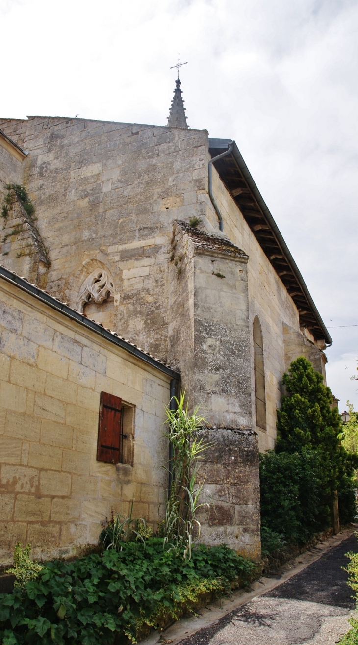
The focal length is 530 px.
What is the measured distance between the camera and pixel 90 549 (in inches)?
199

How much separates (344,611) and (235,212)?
7665 mm

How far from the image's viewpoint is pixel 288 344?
13.3 metres

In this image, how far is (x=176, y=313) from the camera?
7852 mm

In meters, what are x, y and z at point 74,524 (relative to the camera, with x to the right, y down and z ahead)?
(-0.97, 1.88, 4.93)

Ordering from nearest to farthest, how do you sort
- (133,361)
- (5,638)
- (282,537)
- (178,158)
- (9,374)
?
(5,638), (9,374), (133,361), (282,537), (178,158)

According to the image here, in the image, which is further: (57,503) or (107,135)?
(107,135)

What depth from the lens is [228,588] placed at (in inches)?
222

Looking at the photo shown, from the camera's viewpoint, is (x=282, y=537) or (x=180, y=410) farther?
(x=282, y=537)

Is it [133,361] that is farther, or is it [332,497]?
[332,497]

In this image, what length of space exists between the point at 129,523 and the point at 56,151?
8.01 metres

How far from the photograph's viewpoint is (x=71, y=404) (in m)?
5.17

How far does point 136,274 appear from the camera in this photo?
911 centimetres

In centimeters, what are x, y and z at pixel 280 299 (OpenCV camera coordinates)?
(260, -59, 1360)

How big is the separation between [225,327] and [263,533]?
2878 mm

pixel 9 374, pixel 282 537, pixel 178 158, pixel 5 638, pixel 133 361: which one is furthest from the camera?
pixel 178 158

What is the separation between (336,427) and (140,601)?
8.13 metres

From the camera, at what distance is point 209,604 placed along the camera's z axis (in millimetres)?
5355

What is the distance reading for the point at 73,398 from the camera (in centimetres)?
522

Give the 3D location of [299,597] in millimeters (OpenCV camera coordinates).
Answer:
(1282, 2919, 5621)

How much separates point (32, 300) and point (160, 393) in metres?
2.61

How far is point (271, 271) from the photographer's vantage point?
13172mm

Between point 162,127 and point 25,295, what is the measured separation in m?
6.26
